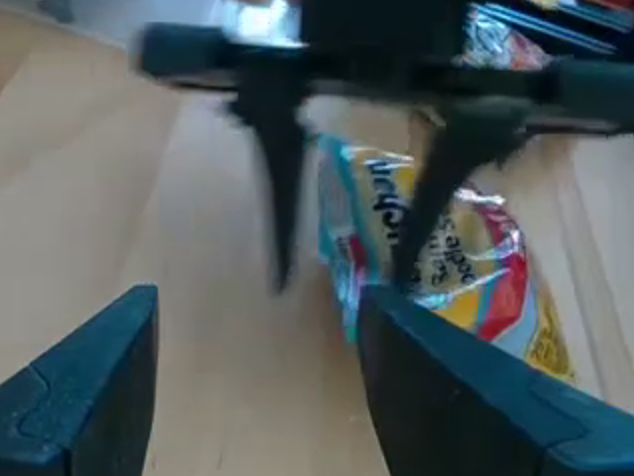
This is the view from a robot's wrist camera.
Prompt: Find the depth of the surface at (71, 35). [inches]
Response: roughly 14.5in

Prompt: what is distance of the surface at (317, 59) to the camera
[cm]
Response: roughly 23.8cm

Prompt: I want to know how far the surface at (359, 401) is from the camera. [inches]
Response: roughly 11.4in

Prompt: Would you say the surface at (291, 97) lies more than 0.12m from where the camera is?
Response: yes

